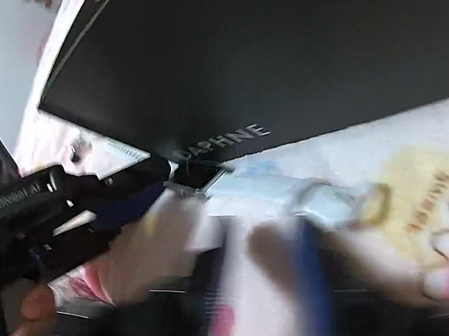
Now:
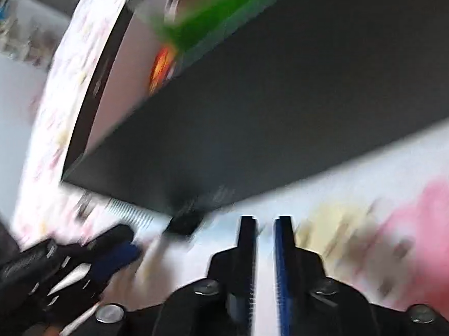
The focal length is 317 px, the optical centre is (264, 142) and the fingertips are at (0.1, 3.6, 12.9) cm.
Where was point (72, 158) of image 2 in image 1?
[53, 74]
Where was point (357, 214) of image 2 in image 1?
out of view
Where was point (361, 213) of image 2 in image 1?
out of view
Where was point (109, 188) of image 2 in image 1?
[106, 116]
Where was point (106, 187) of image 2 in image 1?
[101, 116]
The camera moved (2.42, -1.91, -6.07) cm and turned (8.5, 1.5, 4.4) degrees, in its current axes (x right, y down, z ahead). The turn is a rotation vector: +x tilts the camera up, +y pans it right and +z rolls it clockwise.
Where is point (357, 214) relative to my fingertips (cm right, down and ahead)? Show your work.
In image 1: out of view, so can't triangulate
Depth: about 17.2 cm
Right of the camera: about 5.3 cm
Down from the camera: about 4.1 cm
From the fingertips = (right, down, depth) - fingertips = (5.3, 4.1, 17.2) - (0.1, 3.6, 12.9) = (5.2, 0.5, 4.3) cm
Between the fingers? no
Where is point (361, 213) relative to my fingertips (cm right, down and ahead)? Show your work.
In image 1: out of view, so can't triangulate
Depth: about 17.0 cm
Right of the camera: about 5.5 cm
Down from the camera: about 4.0 cm
From the fingertips = (right, down, depth) - fingertips = (5.5, 4.0, 17.0) - (0.1, 3.6, 12.9) = (5.4, 0.4, 4.1) cm
Between the fingers? no
